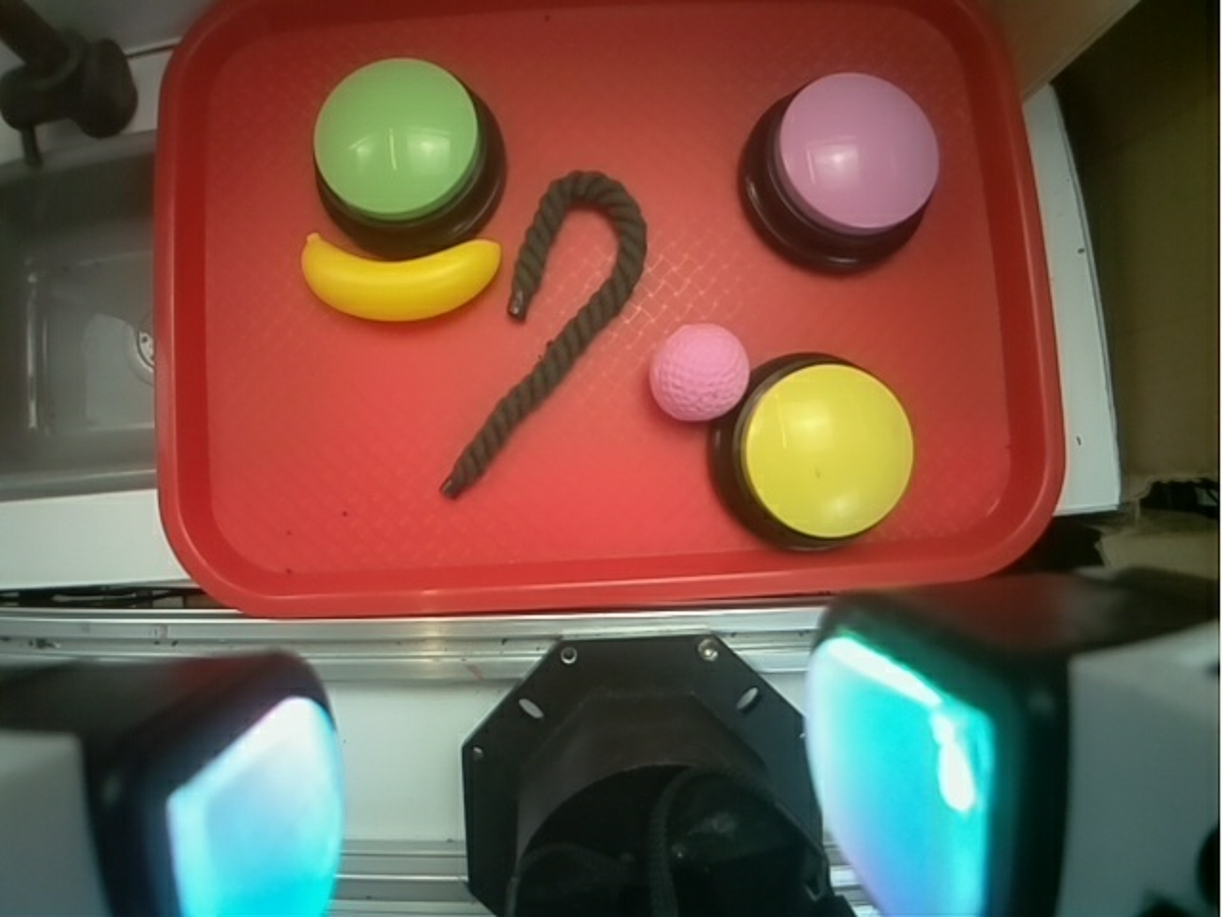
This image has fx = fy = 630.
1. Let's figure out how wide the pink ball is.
Approximately 1.7 inches.
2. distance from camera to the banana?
Approximately 10.3 inches.
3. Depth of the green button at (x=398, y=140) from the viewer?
Approximately 9.8 inches.
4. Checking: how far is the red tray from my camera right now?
Approximately 11.2 inches.
